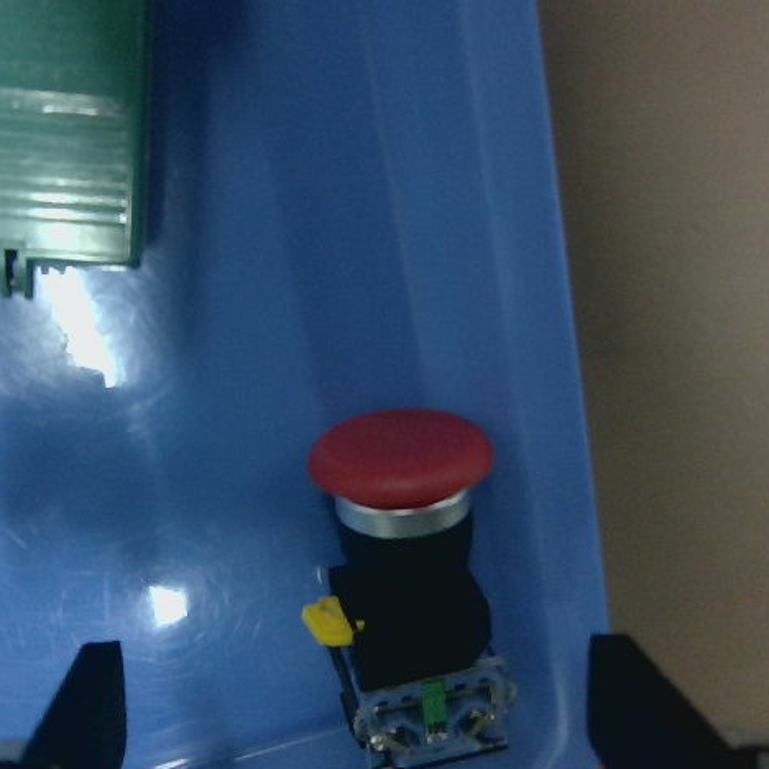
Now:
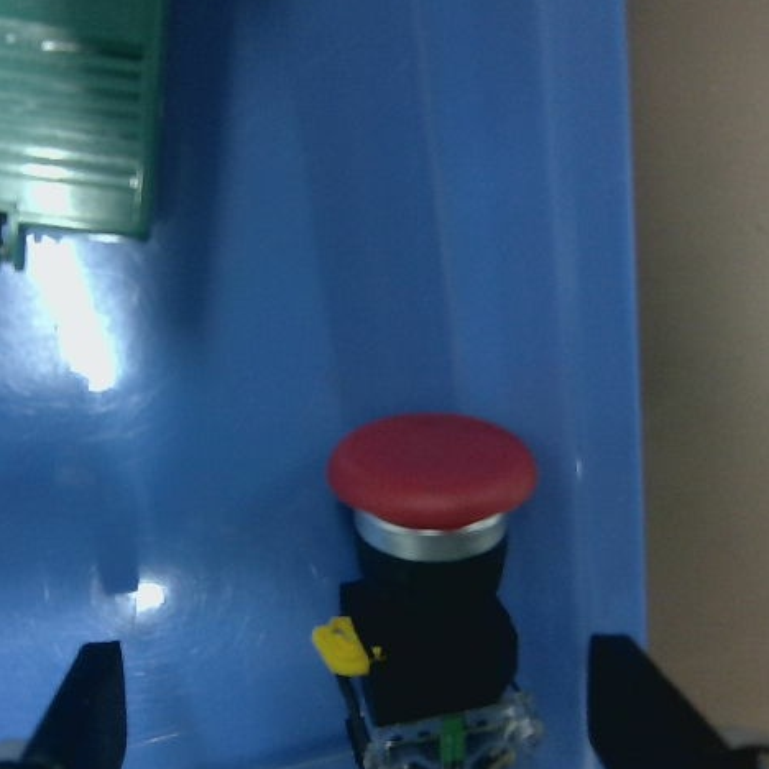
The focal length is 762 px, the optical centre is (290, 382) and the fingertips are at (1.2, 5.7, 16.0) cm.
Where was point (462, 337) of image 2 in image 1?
[425, 339]
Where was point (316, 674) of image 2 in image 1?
[313, 654]
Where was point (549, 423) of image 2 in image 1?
[503, 412]
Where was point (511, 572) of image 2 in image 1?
[479, 547]
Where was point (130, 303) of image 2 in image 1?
[128, 323]
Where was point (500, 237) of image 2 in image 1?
[450, 248]
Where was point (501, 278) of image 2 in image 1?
[454, 285]
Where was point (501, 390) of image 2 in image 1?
[460, 384]
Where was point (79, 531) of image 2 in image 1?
[92, 530]
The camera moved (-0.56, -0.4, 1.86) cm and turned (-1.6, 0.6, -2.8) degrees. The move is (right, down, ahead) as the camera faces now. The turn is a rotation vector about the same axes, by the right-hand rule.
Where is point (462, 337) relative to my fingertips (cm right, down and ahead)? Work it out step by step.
In image 1: (425, 339)
Lens distortion: small
With the camera's turn undone = (425, 339) rotated by (1.6, -0.6, 2.8) degrees = (419, 324)
Disparity in x = 419 − 462 = -43 px
Pixels from centre = 419 − 290 = 129 px
Depth = (focal length × move right − pixels from centre × move ahead) ÷ disparity = (762 × (-0.56) − 129 × 1.86) ÷ (-43) = (-426.72 − 239.94) ÷ (-43) = -666.66 ÷ (-43) = 15.5 cm
Right of the camera = (x − centre x) × depth ÷ focal length = (462 − 290) × 15.5 ÷ 762 = 3.5 cm
Down from the camera = (y − centre y) × depth ÷ focal length = (337 − 382) × 15.5 ÷ 762 = -0.9 cm
Offset = (right, down, depth) − fingertips = (3.5, -0.9, 15.5) − (1.2, 5.7, 16.0) = (2.3, -6.6, -0.5) cm
Between the fingers? no
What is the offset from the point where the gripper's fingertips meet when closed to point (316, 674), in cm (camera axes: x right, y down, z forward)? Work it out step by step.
In image 1: (313, 654)
Lens distortion: small
With the camera's turn undone = (313, 654) rotated by (1.6, -0.6, 2.8) degrees = (292, 631)
Disparity in y = 631 − 674 = -43 px
Pixels from centre = 631 − 382 = 249 px
Depth = (focal length × move down − pixels from centre × move ahead) ÷ disparity = (762 × (-0.4) − 249 × 1.86) ÷ (-43) = (-304.8 − 463.14) ÷ (-43) = -767.94 ÷ (-43) = 17.9 cm
Right of the camera = (x − centre x) × depth ÷ focal length = (316 − 290) × 17.9 ÷ 762 = 0.6 cm
Down from the camera = (y − centre y) × depth ÷ focal length = (674 − 382) × 17.9 ÷ 762 = 6.9 cm
Offset = (right, down, depth) − fingertips = (0.6, 6.9, 17.9) − (1.2, 5.7, 16.0) = (-0.6, 1.2, 1.9) cm
Between the fingers? no
